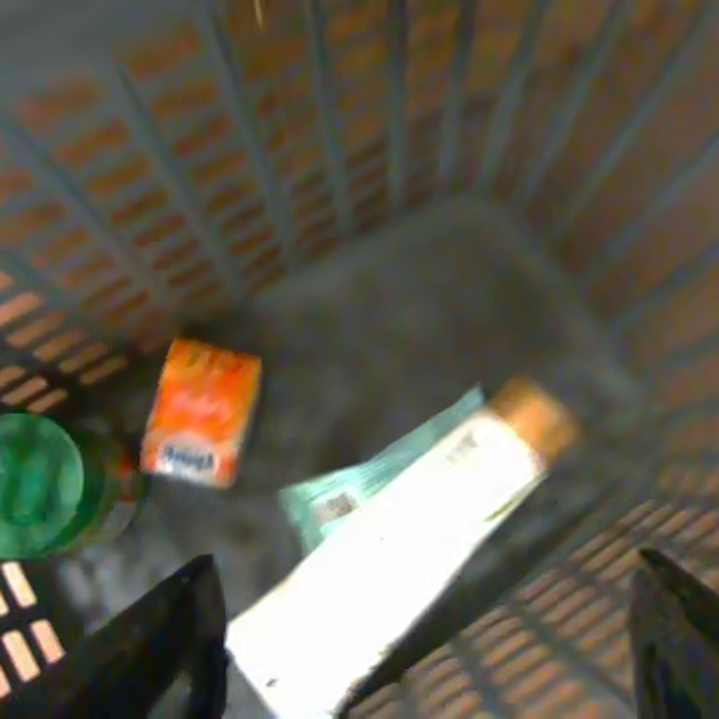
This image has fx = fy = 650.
**Question:** Between the orange box at 210,382 and the green round lid at 14,488, what's closest to the camera?
**Answer:** The green round lid.

**Question:** What width must the gripper clear to close on the orange box at 210,382? A rough figure will do.
**Answer:** 5 cm.

**Question:** How long do you think the orange box at 210,382 is? A rough figure will do.
**Answer:** 7 cm.

